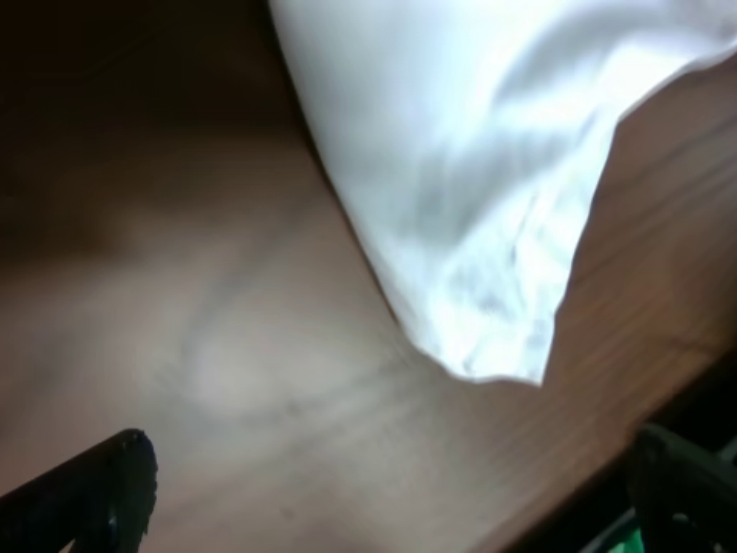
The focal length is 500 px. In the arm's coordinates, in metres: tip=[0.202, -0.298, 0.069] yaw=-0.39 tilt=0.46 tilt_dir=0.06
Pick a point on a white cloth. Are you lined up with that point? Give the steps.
White cloth: at (467, 94)
Spot straight below the gripper: (281, 322)
Error right in the image ≈ 0.066 m
Error up in the image ≈ 0.074 m
Image right, in the arm's axes = (cos(yaw), sin(yaw)) = (cos(-0.39), sin(-0.39)) = (0.925, -0.380)
Image up, in the arm's axes = (-sin(yaw), cos(yaw)) = (0.380, 0.925)
Move = error right × image right + error up × image up = 0.066 × (0.925, -0.380) + 0.074 × (0.380, 0.925) = (0.089, 0.043) m
Goal = tip + move = (0.202, -0.298) + (0.089, 0.043) = (0.291, -0.255) m
Length of the move = √(0.089² + 0.043²) = 0.099 m
Lined up (within 0.02 m)? 0.099 ≥ 0.02, so no
